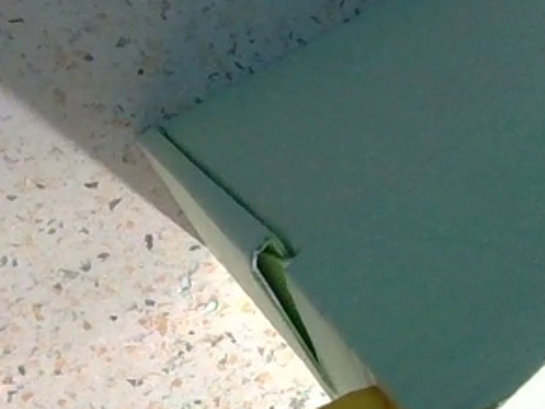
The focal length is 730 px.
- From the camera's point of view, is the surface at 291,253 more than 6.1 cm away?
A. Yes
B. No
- A. Yes
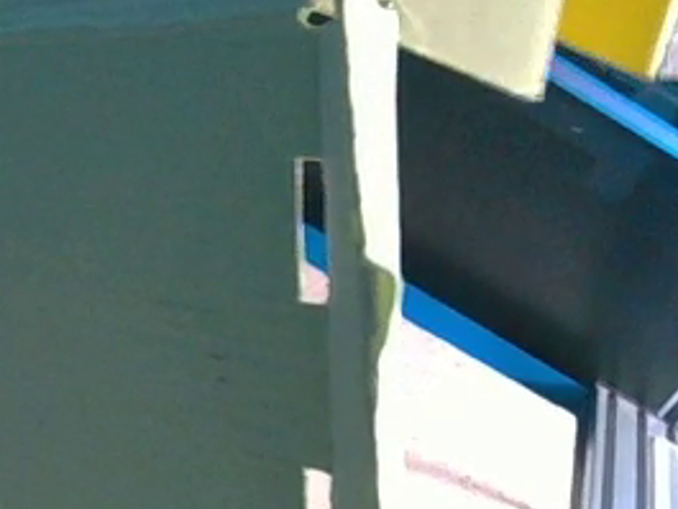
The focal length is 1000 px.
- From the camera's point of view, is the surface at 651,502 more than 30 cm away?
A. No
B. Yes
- B. Yes
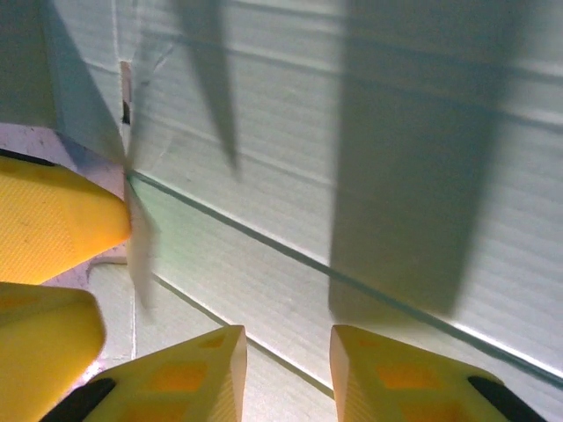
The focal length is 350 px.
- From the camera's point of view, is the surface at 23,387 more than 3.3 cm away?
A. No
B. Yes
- B. Yes
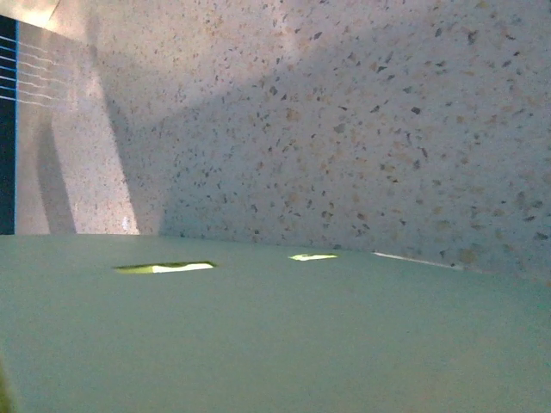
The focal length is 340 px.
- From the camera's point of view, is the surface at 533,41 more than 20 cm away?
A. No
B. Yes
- A. No
